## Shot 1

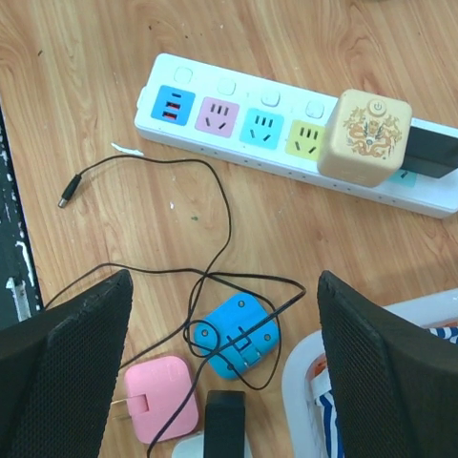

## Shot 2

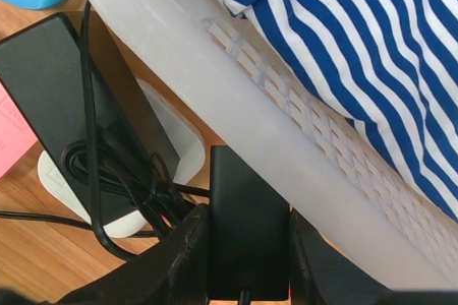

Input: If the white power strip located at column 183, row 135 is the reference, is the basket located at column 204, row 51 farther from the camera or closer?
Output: closer
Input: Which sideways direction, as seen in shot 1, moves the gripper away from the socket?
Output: right
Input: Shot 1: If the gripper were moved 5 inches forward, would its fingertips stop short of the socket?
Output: yes
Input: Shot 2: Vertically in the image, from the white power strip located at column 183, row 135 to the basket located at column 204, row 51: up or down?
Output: up
